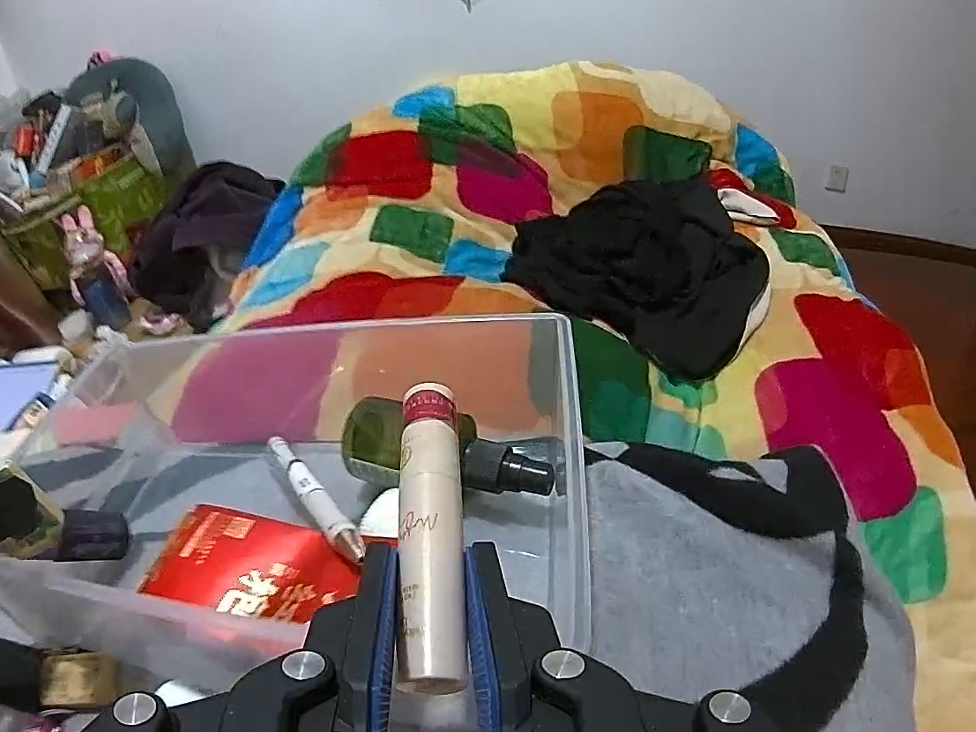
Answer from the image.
Camera-to-beige tube range?
[A] 25.7 centimetres
[B] 12.9 centimetres
Answer:
B
What distance separates the colourful quilt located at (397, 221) from the camera?
[A] 66.1 centimetres
[B] 38.1 centimetres
Answer:
A
Looking at the beige tube, how wide is it?
Answer:
1.4 centimetres
